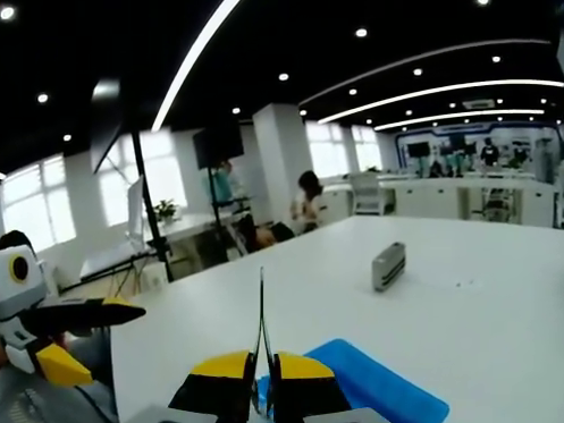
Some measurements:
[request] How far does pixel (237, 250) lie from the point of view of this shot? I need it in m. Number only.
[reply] 2.42
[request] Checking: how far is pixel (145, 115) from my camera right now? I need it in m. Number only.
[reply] 3.47
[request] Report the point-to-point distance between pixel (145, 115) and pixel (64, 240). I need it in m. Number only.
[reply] 2.67
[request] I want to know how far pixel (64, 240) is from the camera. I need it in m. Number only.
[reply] 2.87
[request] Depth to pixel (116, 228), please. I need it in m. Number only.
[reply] 3.50
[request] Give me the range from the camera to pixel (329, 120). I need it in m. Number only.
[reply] 5.55
